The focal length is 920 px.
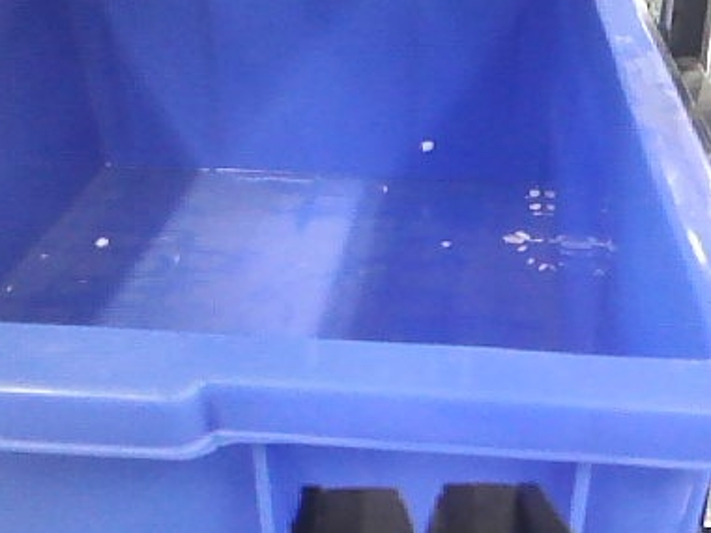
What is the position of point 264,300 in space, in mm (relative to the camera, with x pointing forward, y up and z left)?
(510, -18, 49)

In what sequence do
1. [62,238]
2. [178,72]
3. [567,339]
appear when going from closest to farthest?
[567,339] < [62,238] < [178,72]

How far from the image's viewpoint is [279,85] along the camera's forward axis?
0.621 meters

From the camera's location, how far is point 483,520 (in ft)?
0.341

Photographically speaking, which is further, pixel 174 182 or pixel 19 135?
pixel 174 182

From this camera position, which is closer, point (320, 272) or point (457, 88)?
point (320, 272)

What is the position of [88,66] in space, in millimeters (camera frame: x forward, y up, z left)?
(629, 131, 173)

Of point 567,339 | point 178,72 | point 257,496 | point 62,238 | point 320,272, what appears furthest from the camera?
point 178,72

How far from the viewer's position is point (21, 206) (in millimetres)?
552

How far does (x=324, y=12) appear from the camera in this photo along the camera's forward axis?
595 mm

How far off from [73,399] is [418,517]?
0.076 m

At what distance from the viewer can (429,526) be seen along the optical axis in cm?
10.4

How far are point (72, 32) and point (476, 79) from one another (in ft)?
0.848

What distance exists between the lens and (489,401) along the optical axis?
6.82 inches

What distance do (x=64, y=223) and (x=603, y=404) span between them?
1.568 feet

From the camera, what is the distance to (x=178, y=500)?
207 mm

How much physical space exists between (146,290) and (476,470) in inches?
14.14

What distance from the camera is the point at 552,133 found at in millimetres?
597

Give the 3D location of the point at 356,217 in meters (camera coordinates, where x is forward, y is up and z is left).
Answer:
(0.589, 0.031, -0.001)

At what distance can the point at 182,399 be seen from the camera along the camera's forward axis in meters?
0.179

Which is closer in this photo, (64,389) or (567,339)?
(64,389)

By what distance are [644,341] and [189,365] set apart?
0.488 ft

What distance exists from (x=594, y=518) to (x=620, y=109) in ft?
0.550
